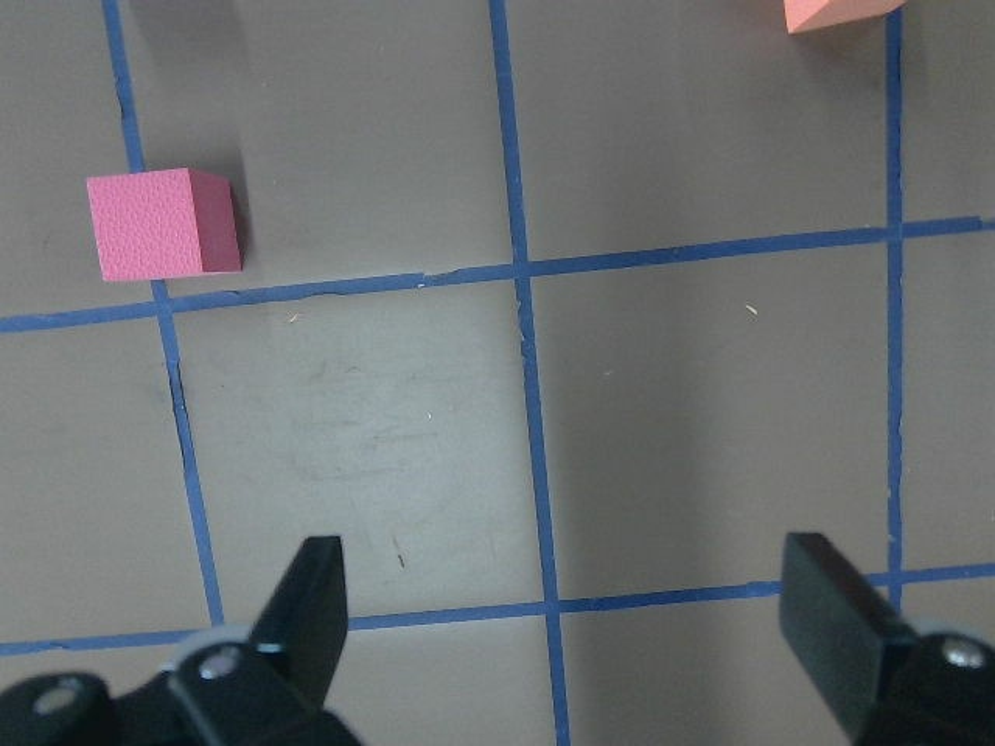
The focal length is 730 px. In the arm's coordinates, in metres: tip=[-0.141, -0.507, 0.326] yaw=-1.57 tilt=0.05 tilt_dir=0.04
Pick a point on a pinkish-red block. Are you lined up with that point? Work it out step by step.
Pinkish-red block: pixel (164, 224)
Spot straight below the gripper: (540, 353)
Gap right in the picture ≈ -0.214 m
Gap up in the picture ≈ 0.085 m
Picture right, in the arm's axes = (cos(yaw), sin(yaw)) = (cos(-1.57), sin(-1.57)) = (0.001, -1.000)
Picture up, in the arm's axes = (-sin(yaw), cos(yaw)) = (1.000, 0.001)
Move = gap right × picture right + gap up × picture up = -0.214 × (0.001, -1.000) + 0.085 × (1.000, 0.001) = (0.085, 0.214) m
New position = tip + move = (-0.141, -0.507) + (0.085, 0.214) = (-0.056, -0.293) m
Length of the move = √(0.085² + 0.214²) = 0.230 m
Lined up (within 0.02 m)? 0.230 ≥ 0.02, so no
